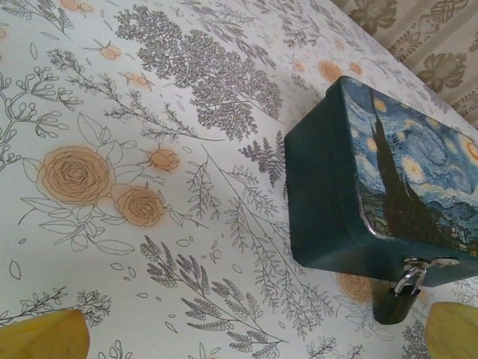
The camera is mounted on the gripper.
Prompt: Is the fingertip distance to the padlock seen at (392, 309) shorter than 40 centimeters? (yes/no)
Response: yes

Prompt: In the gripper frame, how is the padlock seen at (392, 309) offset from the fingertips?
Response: right 10.5 centimeters, then down 11.4 centimeters, then forward 12.3 centimeters

